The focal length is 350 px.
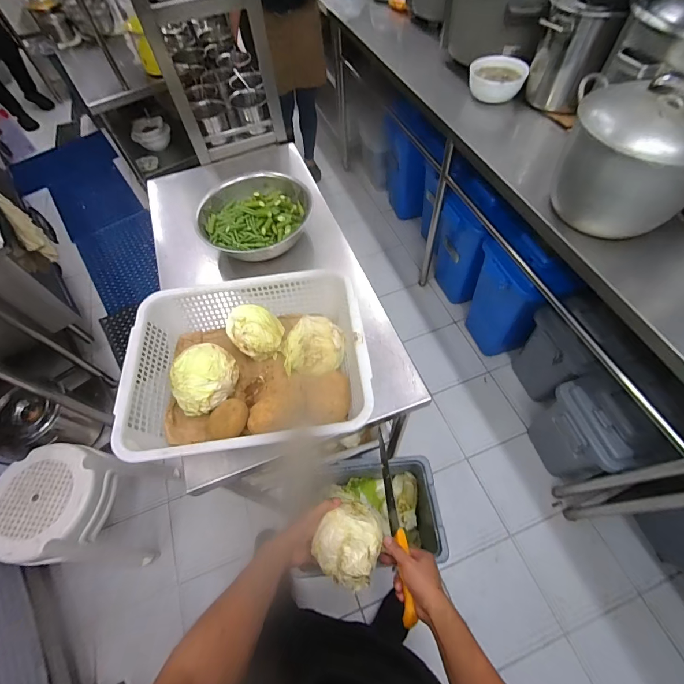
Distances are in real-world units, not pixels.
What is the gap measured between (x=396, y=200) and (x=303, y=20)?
108.2 cm

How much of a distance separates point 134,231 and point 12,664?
89.99 inches

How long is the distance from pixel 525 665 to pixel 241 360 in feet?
4.821

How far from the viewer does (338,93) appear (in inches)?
87.71

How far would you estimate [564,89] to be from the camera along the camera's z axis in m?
1.139

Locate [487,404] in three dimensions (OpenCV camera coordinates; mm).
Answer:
(707, 304, 1673)

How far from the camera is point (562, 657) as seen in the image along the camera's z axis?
3.872 ft

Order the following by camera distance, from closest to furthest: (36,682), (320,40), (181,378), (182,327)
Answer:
(181,378), (182,327), (36,682), (320,40)

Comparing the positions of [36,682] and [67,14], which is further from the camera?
[67,14]

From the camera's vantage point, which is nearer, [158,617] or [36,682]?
[36,682]

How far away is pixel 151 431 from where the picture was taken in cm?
64.0

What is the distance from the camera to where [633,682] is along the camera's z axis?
3.712ft

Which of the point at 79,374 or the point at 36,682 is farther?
the point at 79,374

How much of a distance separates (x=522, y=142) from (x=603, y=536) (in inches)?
59.88

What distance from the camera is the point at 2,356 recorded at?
147.9cm

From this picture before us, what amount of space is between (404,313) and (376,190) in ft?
3.188

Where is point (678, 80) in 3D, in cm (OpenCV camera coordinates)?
(69.9, -54.3, 71.7)

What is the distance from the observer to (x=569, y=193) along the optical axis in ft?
2.944

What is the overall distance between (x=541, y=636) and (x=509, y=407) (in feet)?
2.697

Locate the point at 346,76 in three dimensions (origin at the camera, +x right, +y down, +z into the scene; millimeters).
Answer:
(30, -1618, 2105)

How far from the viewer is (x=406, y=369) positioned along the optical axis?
2.420 feet

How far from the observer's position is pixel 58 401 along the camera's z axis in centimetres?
130.2

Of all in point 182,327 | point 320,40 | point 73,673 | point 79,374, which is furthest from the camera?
point 320,40
